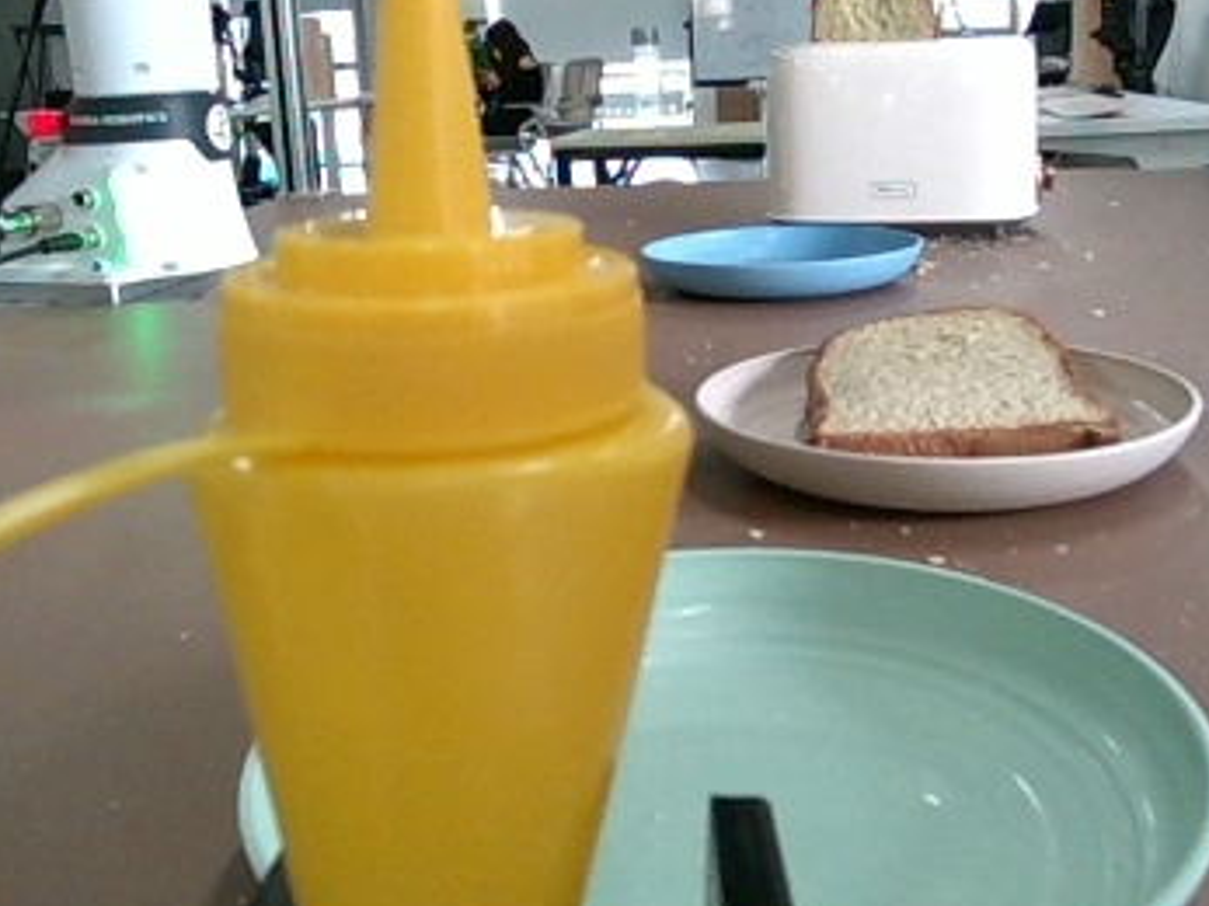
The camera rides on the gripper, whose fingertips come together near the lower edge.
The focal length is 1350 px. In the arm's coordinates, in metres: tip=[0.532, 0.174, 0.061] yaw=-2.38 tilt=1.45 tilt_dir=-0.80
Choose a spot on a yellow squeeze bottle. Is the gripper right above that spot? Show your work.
Yellow squeeze bottle: pixel (437, 493)
Going straight down, the gripper lands: below the image
Gap right in the image ~ 0.001 m
Gap up in the image ~ -0.061 m (measured in the arm's xy plane; from this camera angle, the point appears above the landing spot)
Image right, in the arm's axes = (cos(yaw), sin(yaw)) = (cos(-2.38), sin(-2.38)) = (-0.724, -0.690)
Image up, in the arm's axes = (-sin(yaw), cos(yaw)) = (0.690, -0.724)
Move = gap right * image right + gap up * image up = 0.001 * (-0.724, -0.690) + (-0.061) * (0.690, -0.724) = (-0.043, 0.043) m
Goal = tip + move = (0.532, 0.174) + (-0.043, 0.043) = (0.489, 0.217) m
Length of the move = sqrt((-0.043)**2 + 0.043**2) = 0.061 m
Lined up (within 0.02 m)? 0.061 >= 0.02, so no
